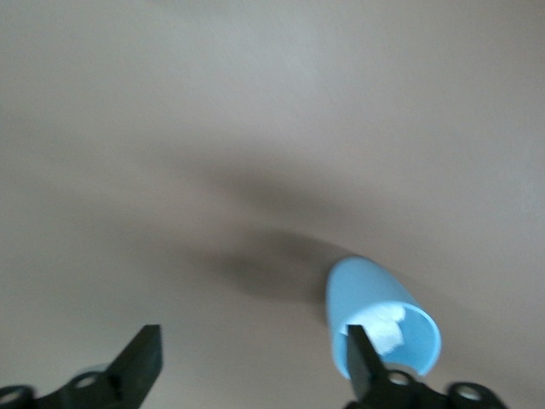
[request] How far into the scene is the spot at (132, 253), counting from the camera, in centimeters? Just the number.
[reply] 33
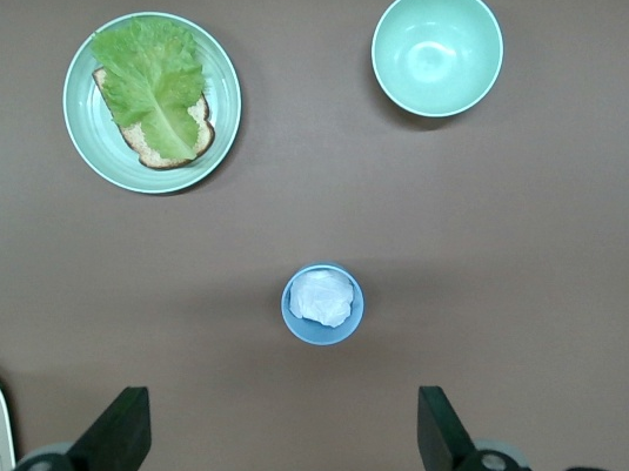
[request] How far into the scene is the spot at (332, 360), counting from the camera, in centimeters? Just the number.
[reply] 55
